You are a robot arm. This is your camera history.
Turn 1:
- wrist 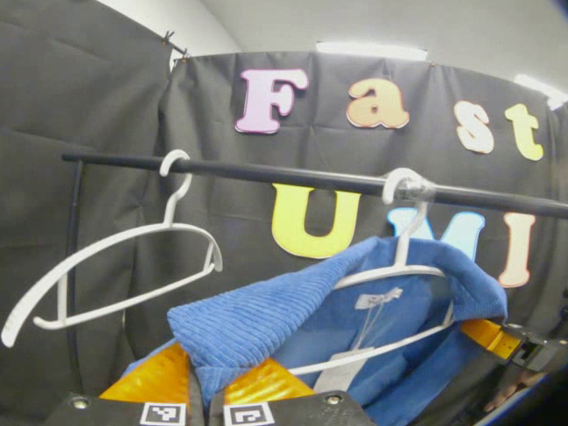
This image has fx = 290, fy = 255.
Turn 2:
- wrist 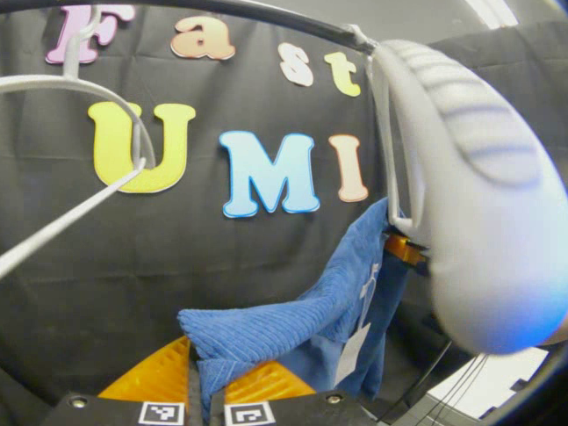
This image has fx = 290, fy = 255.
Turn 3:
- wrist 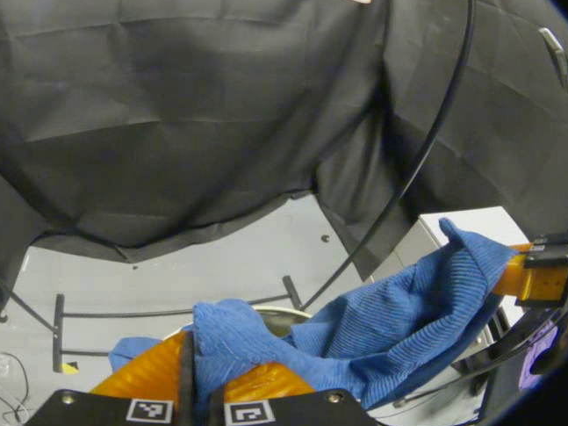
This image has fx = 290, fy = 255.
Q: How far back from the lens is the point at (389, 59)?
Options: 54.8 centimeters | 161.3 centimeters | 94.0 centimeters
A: 94.0 centimeters
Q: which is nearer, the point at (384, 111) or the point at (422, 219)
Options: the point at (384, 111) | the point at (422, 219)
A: the point at (422, 219)
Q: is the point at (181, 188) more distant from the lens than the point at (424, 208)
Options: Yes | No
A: No
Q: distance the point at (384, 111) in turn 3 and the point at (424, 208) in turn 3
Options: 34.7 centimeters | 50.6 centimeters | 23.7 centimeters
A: 50.6 centimeters
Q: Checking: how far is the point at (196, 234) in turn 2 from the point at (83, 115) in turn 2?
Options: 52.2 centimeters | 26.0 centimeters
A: 52.2 centimeters
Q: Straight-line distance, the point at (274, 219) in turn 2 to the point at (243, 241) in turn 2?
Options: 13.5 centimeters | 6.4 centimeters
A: 13.5 centimeters
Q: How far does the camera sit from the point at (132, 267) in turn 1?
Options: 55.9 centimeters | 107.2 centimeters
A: 107.2 centimeters
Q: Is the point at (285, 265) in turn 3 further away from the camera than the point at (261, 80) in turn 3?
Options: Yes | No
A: Yes
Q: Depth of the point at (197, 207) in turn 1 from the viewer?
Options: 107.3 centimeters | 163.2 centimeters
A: 107.3 centimeters
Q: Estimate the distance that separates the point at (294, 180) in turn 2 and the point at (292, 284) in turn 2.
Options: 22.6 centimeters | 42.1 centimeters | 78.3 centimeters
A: 42.1 centimeters
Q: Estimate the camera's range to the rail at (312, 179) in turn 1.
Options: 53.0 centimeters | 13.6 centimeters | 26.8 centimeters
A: 26.8 centimeters
